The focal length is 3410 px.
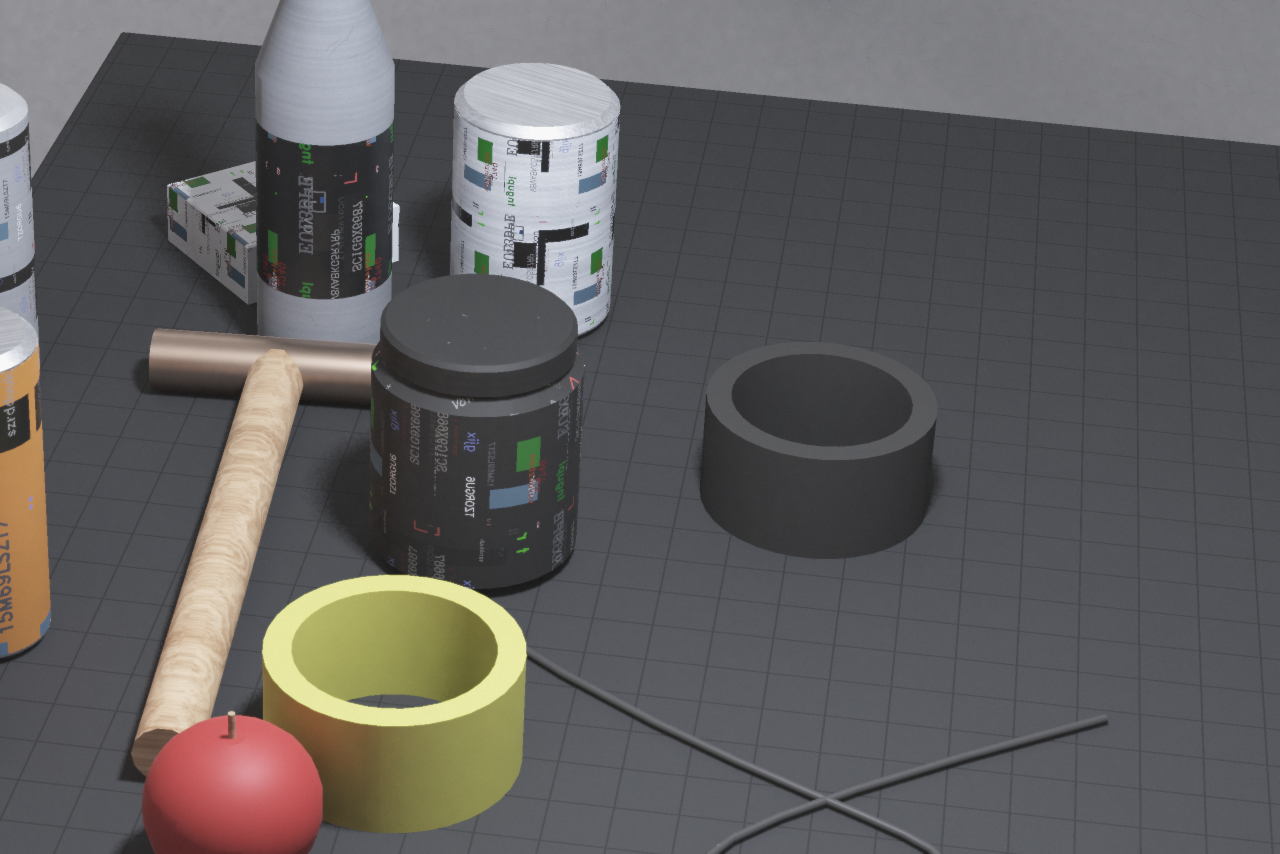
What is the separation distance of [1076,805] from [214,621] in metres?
0.33

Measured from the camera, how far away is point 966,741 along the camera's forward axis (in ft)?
4.28

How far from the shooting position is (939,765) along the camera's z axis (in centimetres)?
128.5

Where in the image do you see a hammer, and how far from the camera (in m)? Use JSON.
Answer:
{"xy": [233, 497], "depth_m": 1.379}

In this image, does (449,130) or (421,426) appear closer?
(421,426)

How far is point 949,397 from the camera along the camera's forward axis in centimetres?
152.7

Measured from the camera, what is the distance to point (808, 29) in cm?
386.9

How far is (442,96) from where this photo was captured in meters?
1.76

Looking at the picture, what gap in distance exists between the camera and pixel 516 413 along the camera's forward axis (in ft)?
4.36

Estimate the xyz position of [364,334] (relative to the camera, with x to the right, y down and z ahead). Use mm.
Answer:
(-122, -41, 1510)

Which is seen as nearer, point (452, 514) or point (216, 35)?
point (452, 514)

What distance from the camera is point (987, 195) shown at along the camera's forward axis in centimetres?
169.9

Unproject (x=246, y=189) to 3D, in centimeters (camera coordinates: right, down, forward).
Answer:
(-18.4, -11.1, 159.8)

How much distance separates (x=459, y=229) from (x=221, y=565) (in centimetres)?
25.8

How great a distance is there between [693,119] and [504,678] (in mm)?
578

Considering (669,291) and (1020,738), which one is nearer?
(1020,738)

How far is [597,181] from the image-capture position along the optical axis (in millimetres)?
1515

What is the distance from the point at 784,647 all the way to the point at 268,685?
222 millimetres
